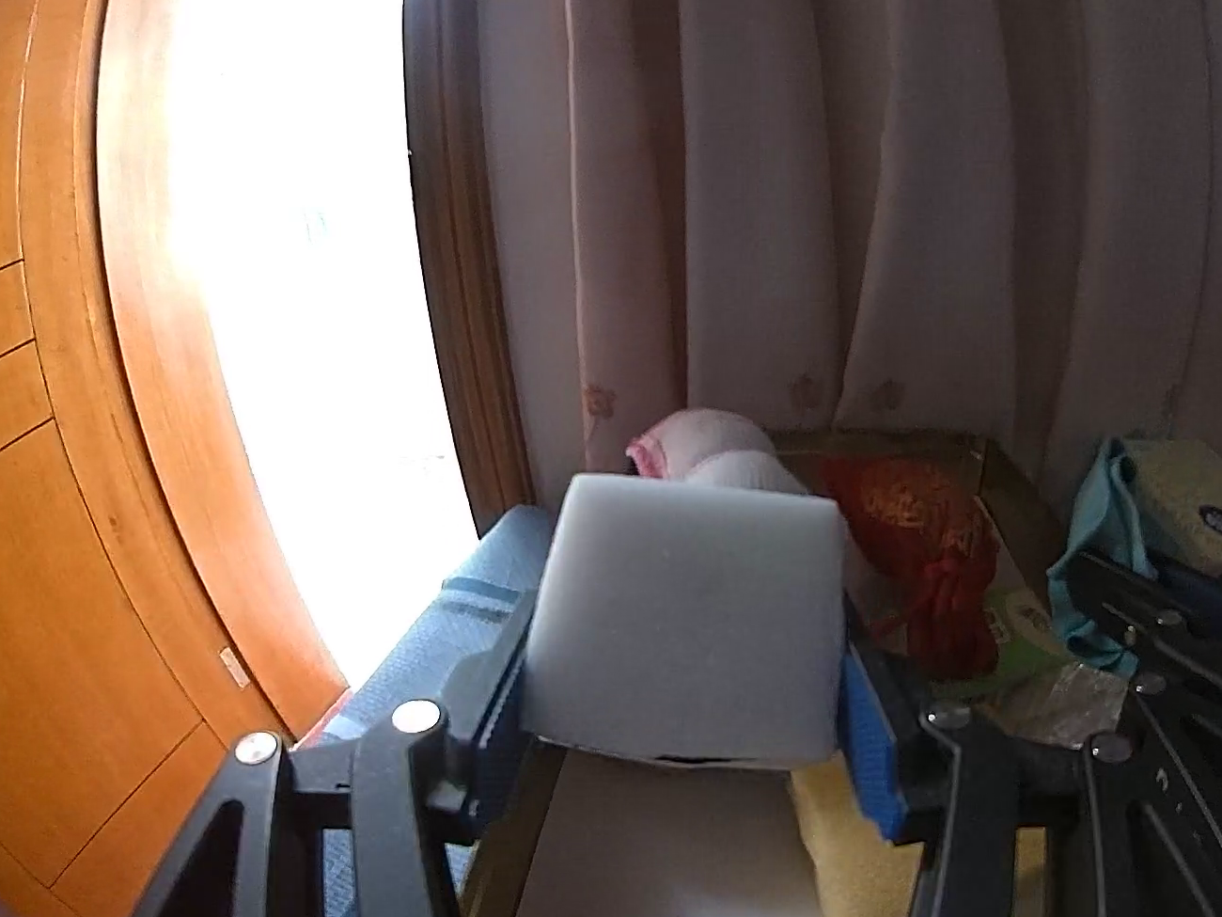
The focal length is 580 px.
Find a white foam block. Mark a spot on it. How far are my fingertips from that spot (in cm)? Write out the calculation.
Where the fingertips would meet: at (683, 609), depth ≈ 13.1 cm
White foam block: at (687, 620), depth ≈ 10.4 cm
Ahead = object depth − fingertip depth = 10.4 − 13.1 = -2.7 cm
Right of the fingertips ≈ 0.1 cm
Down from the fingertips ≈ -0.5 cm
Total distance = √(ahead² + right² + down²) = √((-2.7)² + 0.1² + (-0.5)²) = 2.7 cm
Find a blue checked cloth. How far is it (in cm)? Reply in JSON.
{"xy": [462, 624], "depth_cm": 27.6}
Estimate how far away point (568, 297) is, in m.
0.34
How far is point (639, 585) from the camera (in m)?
0.11
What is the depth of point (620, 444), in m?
0.32
